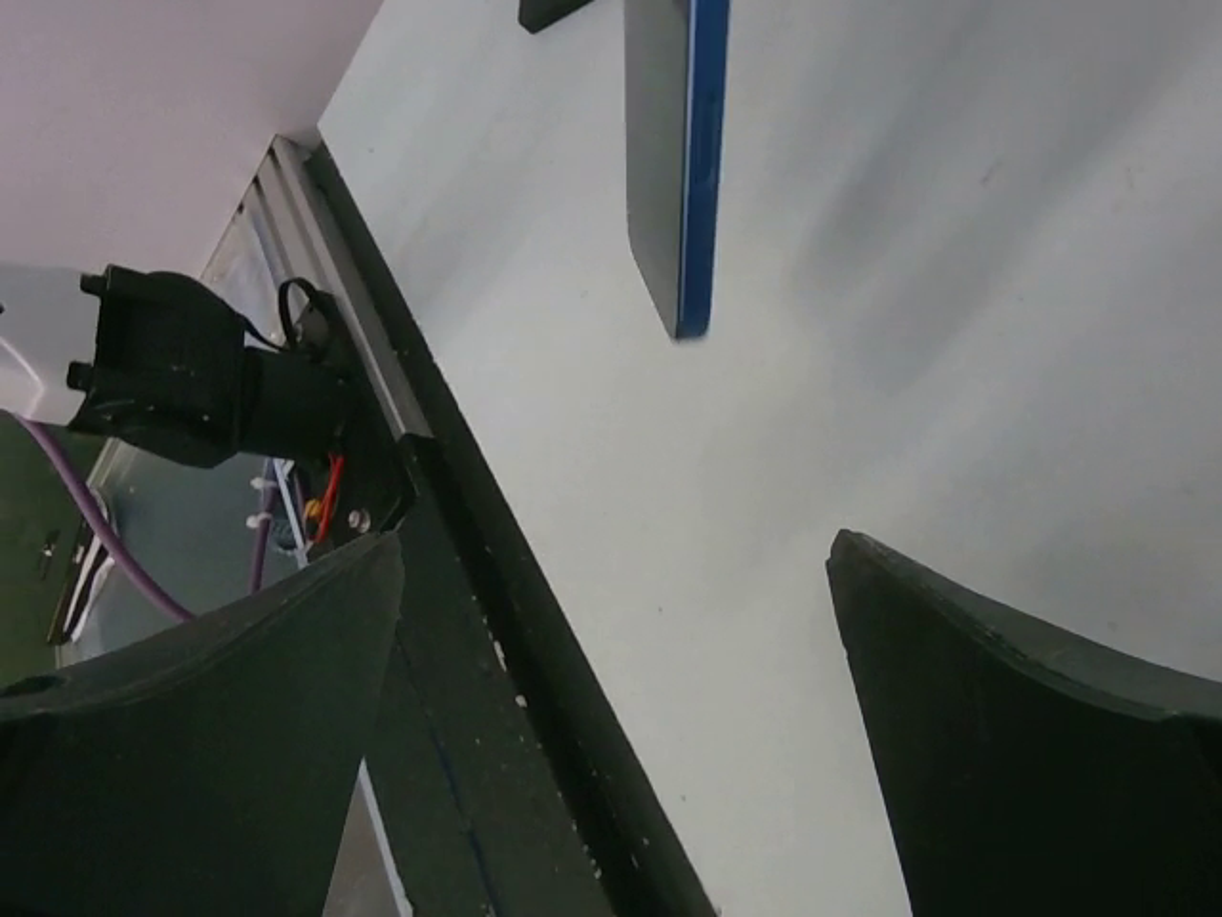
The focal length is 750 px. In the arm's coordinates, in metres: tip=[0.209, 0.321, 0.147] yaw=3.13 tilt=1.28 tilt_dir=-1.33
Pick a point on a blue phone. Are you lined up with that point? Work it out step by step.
Blue phone: at (676, 39)
Where the gripper would land if lowered vertically: (869, 603)
Error right in the picture ≈ 0.031 m, after correcting for the viewing angle (in raw pixels, the point is left of the landing spot)
Error up in the picture ≈ 0.094 m
Picture right, in the arm's axes = (cos(yaw), sin(yaw)) = (cos(3.13), sin(3.13)) = (-1.000, 0.012)
Picture up, in the arm's axes = (-sin(yaw), cos(yaw)) = (-0.012, -1.000)
Move = error right × picture right + error up × picture up = 0.031 × (-1.000, 0.012) + 0.094 × (-0.012, -1.000) = (-0.032, -0.094) m
Target = tip + move = (0.209, 0.321) + (-0.032, -0.094) = (0.177, 0.227) m
Length of the move = √((-0.032)² + (-0.094)²) = 0.099 m
Lined up (within 0.02 m)? 0.099 ≥ 0.02, so no
